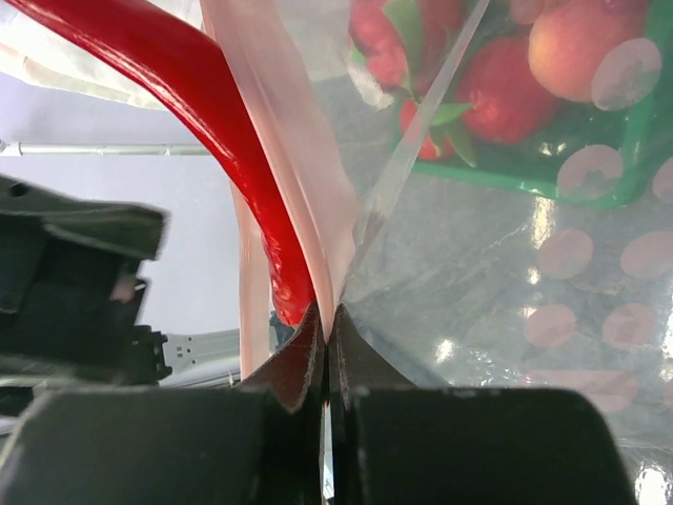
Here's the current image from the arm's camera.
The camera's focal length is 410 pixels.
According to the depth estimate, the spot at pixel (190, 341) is 0.65 metres from the camera.
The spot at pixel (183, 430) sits 0.03 metres from the camera.
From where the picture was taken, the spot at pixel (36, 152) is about 0.79 metres away.
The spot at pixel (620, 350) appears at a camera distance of 0.31 metres.
